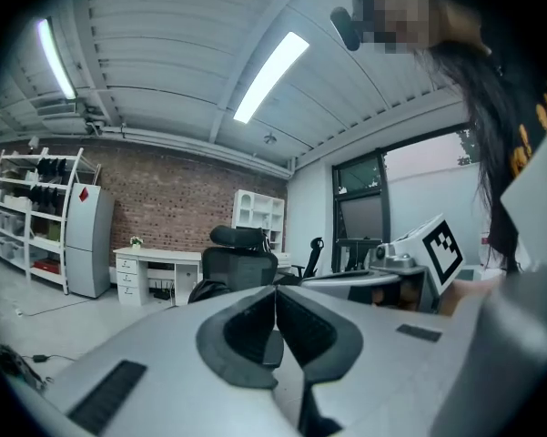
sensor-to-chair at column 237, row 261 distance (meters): 0.9
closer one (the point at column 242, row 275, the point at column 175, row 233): point at column 242, row 275
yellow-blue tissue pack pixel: Yellow-blue tissue pack not visible
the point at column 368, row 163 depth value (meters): 1.9
